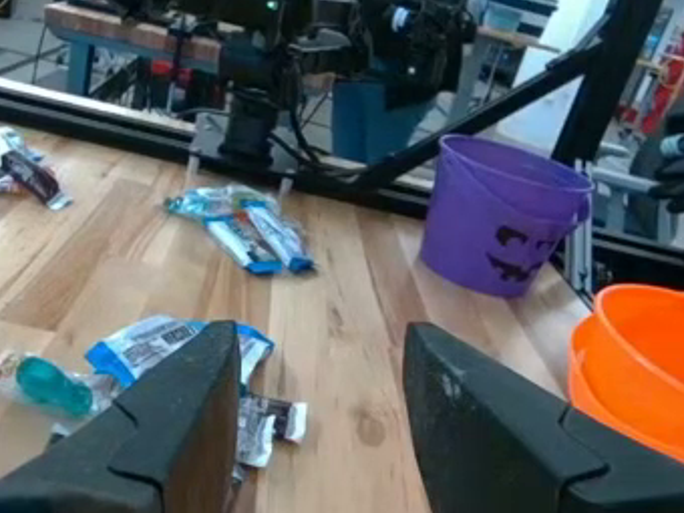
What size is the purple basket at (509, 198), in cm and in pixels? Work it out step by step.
Real size ≈ 12.6 cm
Edges: (432, 203), (567, 237)
Size in the image = √((567 − 432)² + (237 − 203)²) = 139 px
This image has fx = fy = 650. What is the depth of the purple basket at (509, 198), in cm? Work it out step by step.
Depth = focal length × real size / size in the image = 650 × 12.6 / 139 = 58.9 cm
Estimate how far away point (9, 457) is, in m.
0.304
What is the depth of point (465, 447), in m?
0.081
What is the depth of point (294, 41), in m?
0.685
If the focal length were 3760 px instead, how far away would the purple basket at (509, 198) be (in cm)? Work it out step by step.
Depth = focal length × real size / size in the image = 3760 × 12.6 / 139 = 340.8 cm
